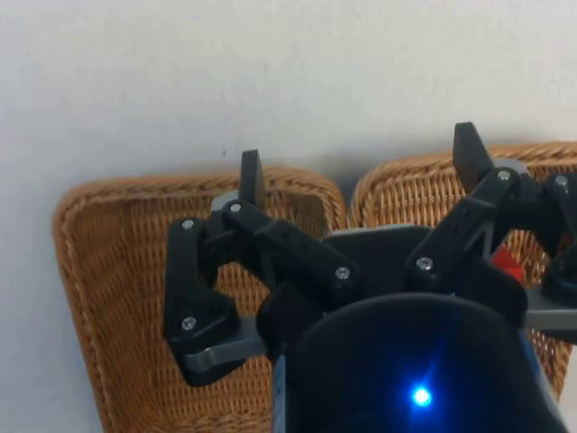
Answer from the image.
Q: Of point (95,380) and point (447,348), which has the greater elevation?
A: point (447,348)
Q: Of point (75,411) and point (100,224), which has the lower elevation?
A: point (75,411)
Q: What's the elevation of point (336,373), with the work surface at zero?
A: about 31.4 cm
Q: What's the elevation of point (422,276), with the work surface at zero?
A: about 28.7 cm
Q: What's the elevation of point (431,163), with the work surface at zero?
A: about 6.3 cm
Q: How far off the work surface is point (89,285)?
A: about 5.5 cm
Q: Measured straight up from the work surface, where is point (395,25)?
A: about 0.0 cm
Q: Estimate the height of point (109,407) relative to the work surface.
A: about 6.1 cm
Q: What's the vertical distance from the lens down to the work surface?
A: about 39.7 cm
